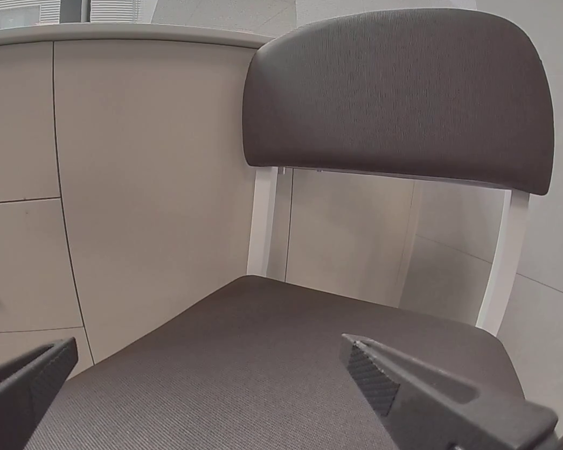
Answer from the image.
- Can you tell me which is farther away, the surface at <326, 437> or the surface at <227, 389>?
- The surface at <227, 389>.
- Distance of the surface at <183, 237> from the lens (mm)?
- 421 mm.
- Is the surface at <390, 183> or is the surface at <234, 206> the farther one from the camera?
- The surface at <390, 183>.
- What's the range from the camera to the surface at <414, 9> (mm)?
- 278 mm.
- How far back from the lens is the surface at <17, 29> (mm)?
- 190 mm.
